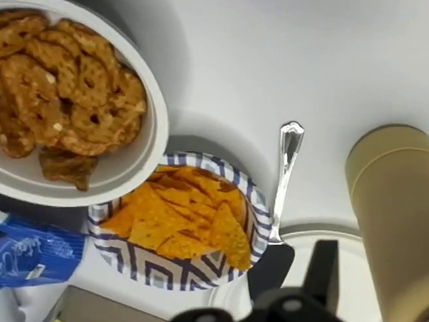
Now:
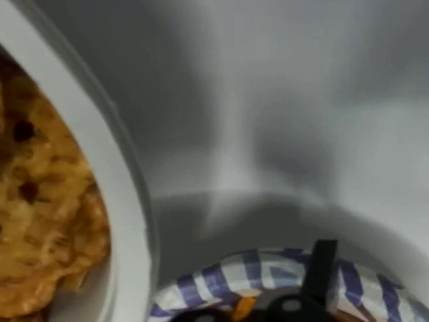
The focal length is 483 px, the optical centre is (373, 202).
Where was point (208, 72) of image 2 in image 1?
[187, 78]
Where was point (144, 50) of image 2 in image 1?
[162, 63]
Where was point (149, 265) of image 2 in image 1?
[163, 150]
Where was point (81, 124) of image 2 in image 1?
[156, 104]
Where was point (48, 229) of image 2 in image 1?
[118, 127]
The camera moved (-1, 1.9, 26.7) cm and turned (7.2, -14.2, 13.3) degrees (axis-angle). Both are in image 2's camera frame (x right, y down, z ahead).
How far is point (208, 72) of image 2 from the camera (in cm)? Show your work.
Match in image 1: (187, 78)
Lens distortion: small
Without the rotation = (187, 78) rotated by (-7.2, 14.2, -13.3) degrees = (302, 175)
Parallax in y = 175 - 72 = 103 px
Pixels from centre = 175 - 202 = -27 px
Depth = (focal length * move down - pixels from centre * move ahead) / parallax = (483 * 1.9 - (-27) * 26.7) / 103 = (917.7 - (-720.9)) / 103 = 1638.6 / 103 = 15.9 cm
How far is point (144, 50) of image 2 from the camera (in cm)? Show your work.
Match in image 1: (162, 63)
Lens distortion: small
Without the rotation = (162, 63) rotated by (-7.2, 14.2, -13.3) degrees = (279, 168)
Parallax in x = 279 - 144 = 135 px
Pixels from centre = 279 - 373 = -94 px
Depth = (focal length * move right - pixels from centre * move ahead) / parallax = (483 * (-1) - (-94) * 26.7) / 135 = (-483 - (-2509.8)) / 135 = 2026.8 / 135 = 15.0 cm
